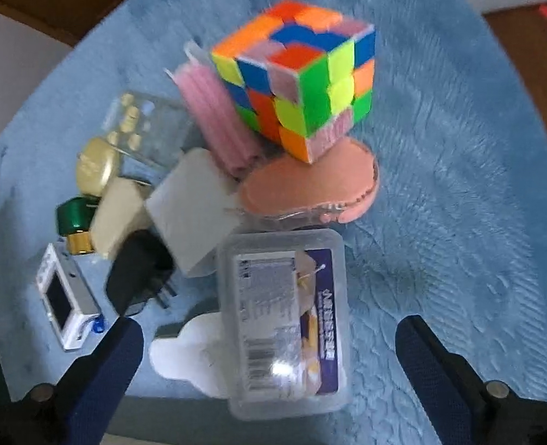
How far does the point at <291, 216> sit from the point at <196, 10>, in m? It's about 0.202 m.
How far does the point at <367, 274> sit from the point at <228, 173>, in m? It's about 0.093 m.
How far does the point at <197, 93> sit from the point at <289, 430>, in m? It's about 0.220 m.
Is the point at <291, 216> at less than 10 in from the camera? Yep.
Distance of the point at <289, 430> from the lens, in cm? Close to 18.0 cm.
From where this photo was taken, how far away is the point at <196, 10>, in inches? I'd estimate 9.2 in.
